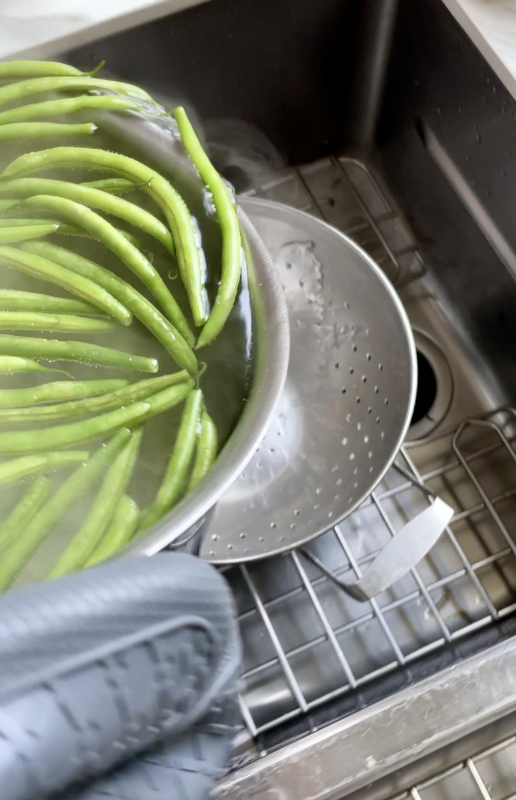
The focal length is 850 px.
the camera and the sink drain opening at column 430, row 388 less than 0.88 m apart? Answer yes or no. Answer: yes
Which has more distance from the camera: the colander handle at column 395, row 554 or the stainless steel colander at column 325, row 404? Answer: the stainless steel colander
Give an estimate of the distance between the stainless steel colander at column 325, row 404 and the colander handle at column 395, row 554. Answer: 0.132 m
The sink drain opening at column 430, row 388 and the green bean at column 226, row 229: distance? Answer: 0.242 m
What's the z-distance of the green bean at column 226, row 229 from the camera? Answer: 0.474 m
Q: distance between point column 296, row 489 and point column 506, row 320? Answer: 0.197 m
Nearer to camera: point column 325, row 95, or point column 296, row 489? Answer: point column 296, row 489
How far back from the lens is point column 328, row 117? Answer: 0.687 m
